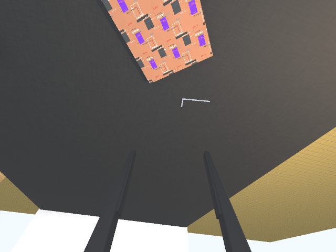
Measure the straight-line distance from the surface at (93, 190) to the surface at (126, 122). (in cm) Approximately 57.6 centimetres.
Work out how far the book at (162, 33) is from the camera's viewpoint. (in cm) It's roughly 25.4 centimetres from the lens.
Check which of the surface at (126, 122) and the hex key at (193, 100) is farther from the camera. The surface at (126, 122) is the more distant one.
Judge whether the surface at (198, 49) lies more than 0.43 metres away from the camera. nope
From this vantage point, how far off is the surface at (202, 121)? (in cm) Close to 40.0 centimetres.
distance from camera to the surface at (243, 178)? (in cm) It's about 60.3 centimetres away.
